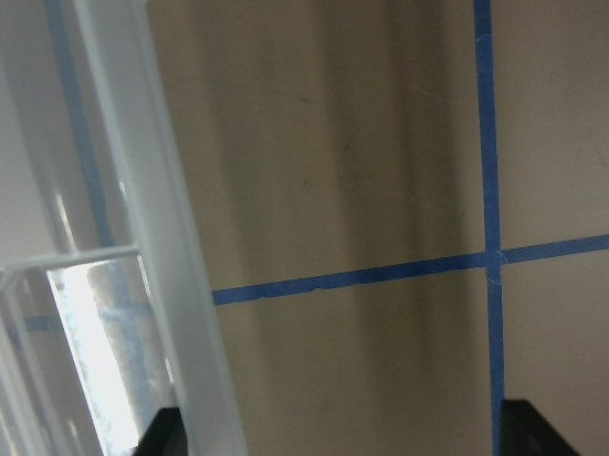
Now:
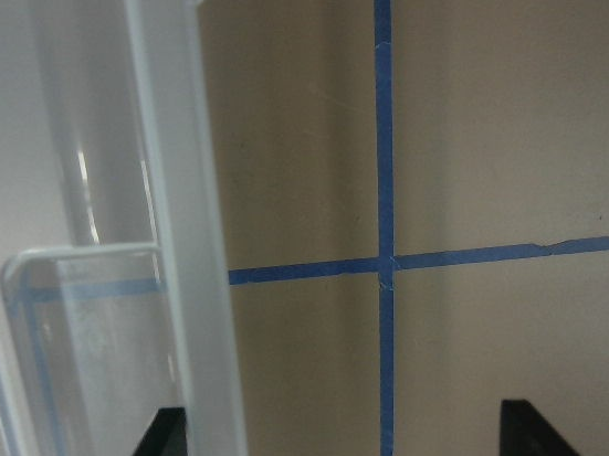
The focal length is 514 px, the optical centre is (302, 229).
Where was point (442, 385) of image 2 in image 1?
[555, 381]
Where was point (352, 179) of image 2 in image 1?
[456, 174]
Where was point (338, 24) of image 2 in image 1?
[438, 20]
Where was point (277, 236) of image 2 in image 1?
[383, 237]
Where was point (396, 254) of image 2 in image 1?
[503, 248]
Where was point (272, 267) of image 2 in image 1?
[379, 268]
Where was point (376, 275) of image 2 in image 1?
[483, 270]
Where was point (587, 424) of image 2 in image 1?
out of view
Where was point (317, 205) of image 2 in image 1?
[422, 203]
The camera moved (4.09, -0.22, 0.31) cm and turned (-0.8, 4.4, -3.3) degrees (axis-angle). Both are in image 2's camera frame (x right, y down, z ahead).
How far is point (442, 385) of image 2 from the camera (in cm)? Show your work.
In image 1: (555, 381)
Lens distortion: small
Without the rotation = (555, 381) rotated by (0.8, -4.4, 3.3) degrees = (498, 381)
Shift in x = 498 - 442 = 56 px
Pixels from centre = 498 - 302 = 196 px
Depth = (focal length * move right - pixels from centre * move ahead) / shift = (514 * 4.09 - 196 * 0.31) / 56 = (2102.26 - 60.76) / 56 = 2041.5 / 56 = 36.5 cm
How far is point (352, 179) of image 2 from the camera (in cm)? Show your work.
In image 1: (456, 174)
Lens distortion: small
Without the rotation = (456, 174) rotated by (0.8, -4.4, 3.3) degrees = (417, 176)
Shift in x = 417 - 352 = 65 px
Pixels from centre = 417 - 302 = 115 px
Depth = (focal length * move right - pixels from centre * move ahead) / shift = (514 * 4.09 - 115 * 0.31) / 65 = (2102.26 - 35.65) / 65 = 2066.61 / 65 = 31.8 cm
